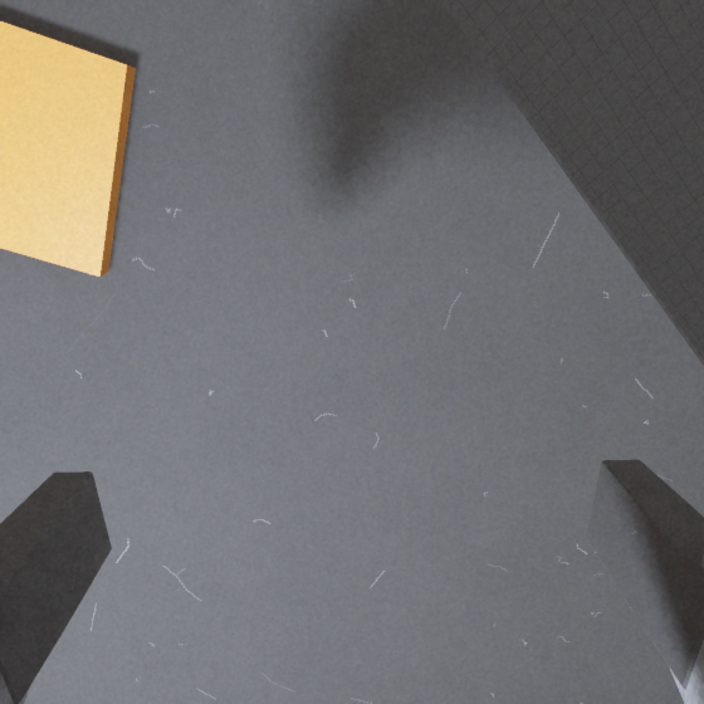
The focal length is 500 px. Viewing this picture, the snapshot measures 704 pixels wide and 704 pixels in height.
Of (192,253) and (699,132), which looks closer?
(192,253)

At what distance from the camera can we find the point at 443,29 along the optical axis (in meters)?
0.178

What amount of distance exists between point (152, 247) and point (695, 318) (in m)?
1.322

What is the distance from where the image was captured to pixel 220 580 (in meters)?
0.280

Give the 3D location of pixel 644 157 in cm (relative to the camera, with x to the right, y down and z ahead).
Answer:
(60.9, -40.5, 103.6)

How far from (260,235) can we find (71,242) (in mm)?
74

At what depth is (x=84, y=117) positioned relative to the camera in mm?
180

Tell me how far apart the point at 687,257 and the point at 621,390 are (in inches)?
43.56

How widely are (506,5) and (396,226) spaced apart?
3.196ft

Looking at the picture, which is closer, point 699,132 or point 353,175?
point 353,175

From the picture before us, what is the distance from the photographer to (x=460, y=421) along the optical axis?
242mm

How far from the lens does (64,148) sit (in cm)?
18.4

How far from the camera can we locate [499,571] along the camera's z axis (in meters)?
0.280

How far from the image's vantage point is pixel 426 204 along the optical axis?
202 mm

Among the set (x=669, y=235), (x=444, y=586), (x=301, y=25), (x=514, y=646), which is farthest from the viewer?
(x=669, y=235)

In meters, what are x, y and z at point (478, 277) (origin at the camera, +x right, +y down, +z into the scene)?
(0.054, -0.032, 0.214)

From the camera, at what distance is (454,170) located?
7.75 inches
